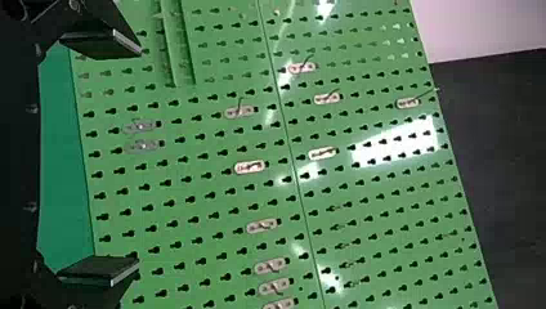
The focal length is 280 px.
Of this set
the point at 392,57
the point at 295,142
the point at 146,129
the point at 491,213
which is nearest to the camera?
the point at 146,129

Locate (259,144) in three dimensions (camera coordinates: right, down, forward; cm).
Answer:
(-3.9, -3.5, 84.5)

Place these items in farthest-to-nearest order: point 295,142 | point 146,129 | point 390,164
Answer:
point 390,164 > point 295,142 > point 146,129

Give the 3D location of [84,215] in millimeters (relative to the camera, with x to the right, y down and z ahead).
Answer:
(-477, 151, 701)

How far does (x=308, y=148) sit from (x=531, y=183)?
957 mm

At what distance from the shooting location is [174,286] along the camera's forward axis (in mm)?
732

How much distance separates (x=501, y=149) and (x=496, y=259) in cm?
42.0

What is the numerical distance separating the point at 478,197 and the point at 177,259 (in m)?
1.079

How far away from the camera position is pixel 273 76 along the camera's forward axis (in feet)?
2.852

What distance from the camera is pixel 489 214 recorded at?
3.404 ft

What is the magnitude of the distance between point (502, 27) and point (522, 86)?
14.98 inches

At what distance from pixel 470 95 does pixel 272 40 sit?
2.721 feet

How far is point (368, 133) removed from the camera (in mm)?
909

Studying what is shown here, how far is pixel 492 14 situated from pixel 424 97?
0.799 m

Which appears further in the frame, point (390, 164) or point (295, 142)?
point (390, 164)

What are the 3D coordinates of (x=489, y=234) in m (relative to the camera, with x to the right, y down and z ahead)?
(0.811, 0.293, 1.026)

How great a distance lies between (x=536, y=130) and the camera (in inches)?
44.83

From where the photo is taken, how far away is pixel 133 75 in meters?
0.782

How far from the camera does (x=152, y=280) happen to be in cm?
72.4

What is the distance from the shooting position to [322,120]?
881mm

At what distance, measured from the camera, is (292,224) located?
817 millimetres

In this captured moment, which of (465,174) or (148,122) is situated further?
(465,174)

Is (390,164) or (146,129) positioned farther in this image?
(390,164)
